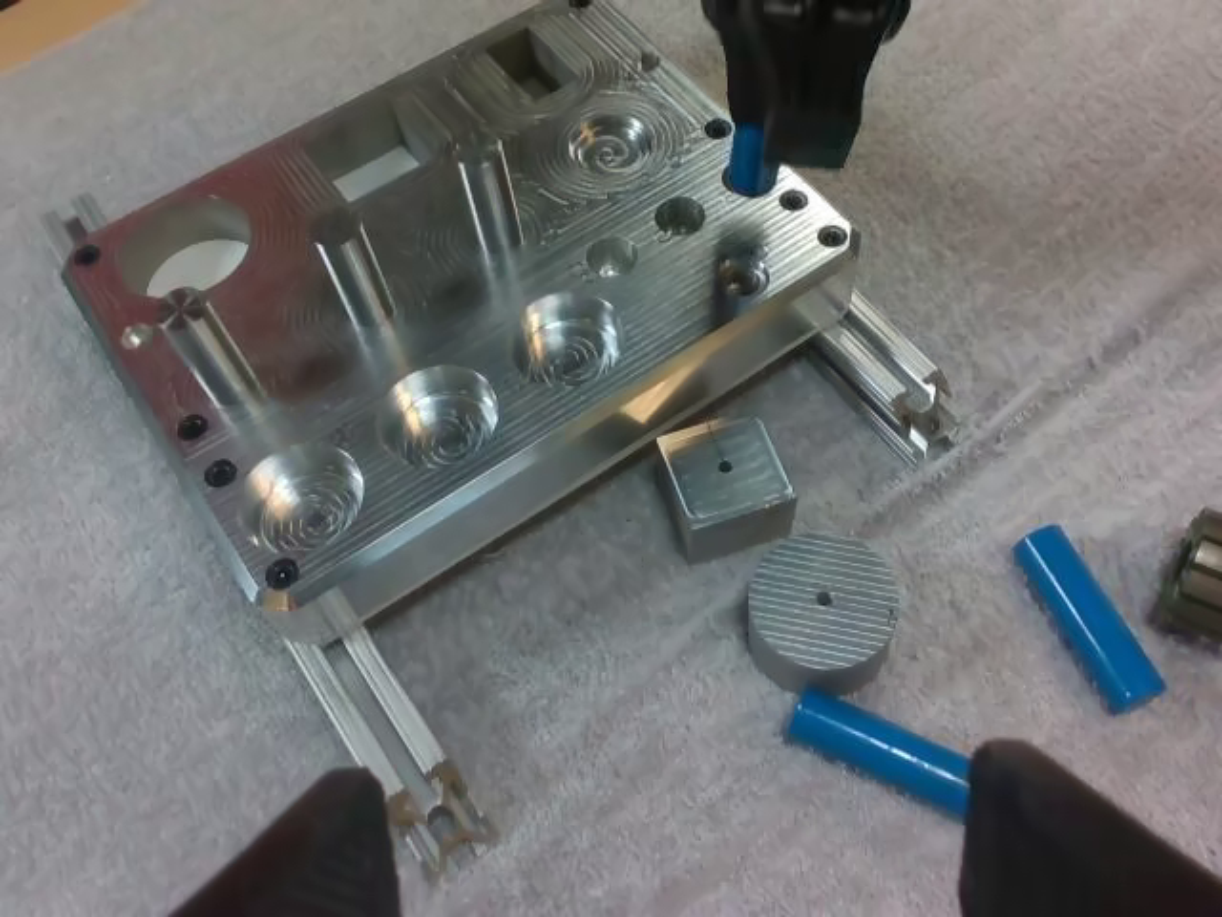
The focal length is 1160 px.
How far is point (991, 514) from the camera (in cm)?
42.3
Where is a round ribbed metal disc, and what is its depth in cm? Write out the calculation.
Pixel: (825, 593)
Endpoints: (823, 535), (823, 688)
Size in the image = 688 - 535 = 153 px
Real size ≈ 5.1 cm
Distance from the camera = focal length · real size / size in the image = 1160 · 5.1 / 153 = 38.7 cm
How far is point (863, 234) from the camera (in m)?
0.492
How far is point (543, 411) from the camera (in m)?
0.391
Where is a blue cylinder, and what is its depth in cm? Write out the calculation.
Pixel: (1104, 648)
Endpoints: (1032, 534), (1141, 703)
Size in the image = √((1141 - 1032)² + (703 - 534)²) = 201 px
Real size ≈ 6.4 cm
Distance from the camera = focal length · real size / size in the image = 1160 · 6.4 / 201 = 36.9 cm
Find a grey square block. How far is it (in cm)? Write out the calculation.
Pixel: (722, 482)
Endpoints: (706, 422), (744, 546)
Size in the image = √((744 - 706)² + (546 - 422)²) = 130 px
Real size ≈ 4.6 cm
Distance from the camera = focal length · real size / size in the image = 1160 · 4.6 / 130 = 41.0 cm
